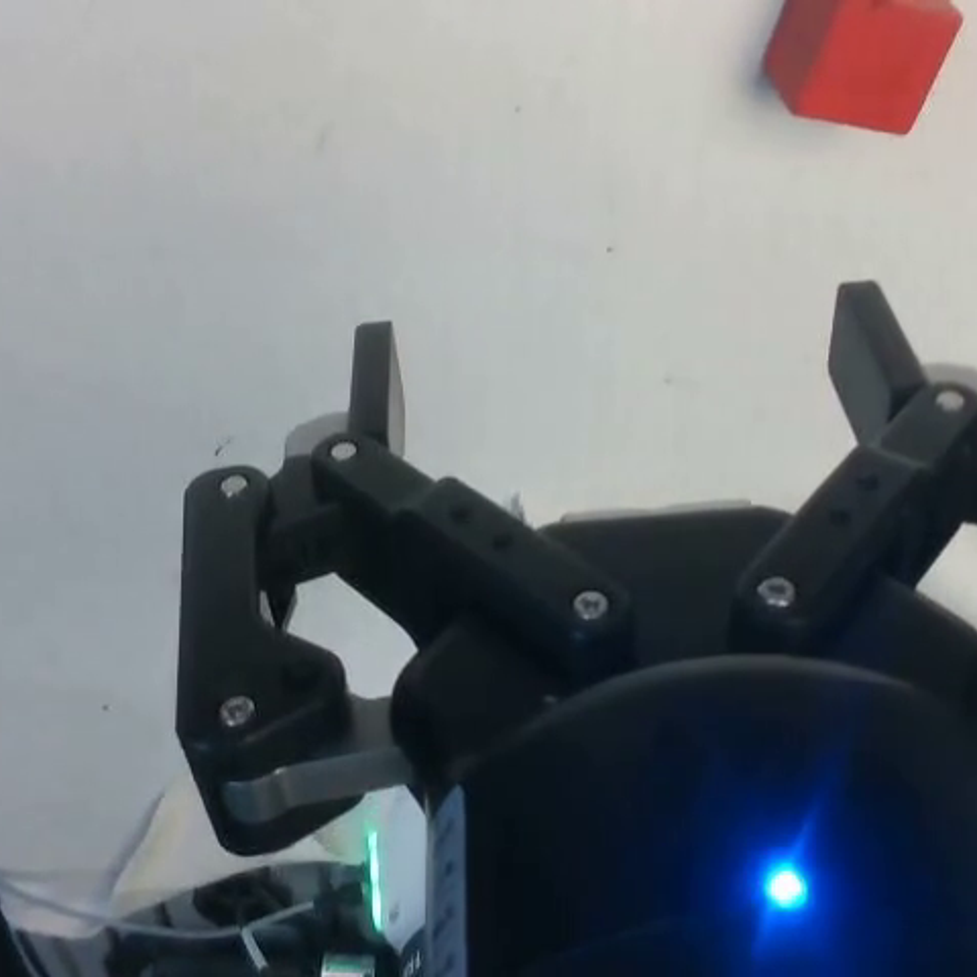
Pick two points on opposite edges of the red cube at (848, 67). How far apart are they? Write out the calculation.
True size ≈ 7.1 cm
Opposite edges: (762, 67), (941, 67)
Size in the image = 941 - 762 = 179 px
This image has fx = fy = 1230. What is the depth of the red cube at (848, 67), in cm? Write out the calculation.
Distance = focal length * true size / size in the image = 1230 * 7.1 / 179 = 48.8 cm
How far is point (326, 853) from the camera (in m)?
0.837
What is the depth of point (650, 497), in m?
0.675
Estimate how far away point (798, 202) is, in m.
0.565
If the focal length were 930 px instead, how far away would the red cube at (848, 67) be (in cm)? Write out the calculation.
Distance = focal length * true size / size in the image = 930 * 7.1 / 179 = 36.9 cm
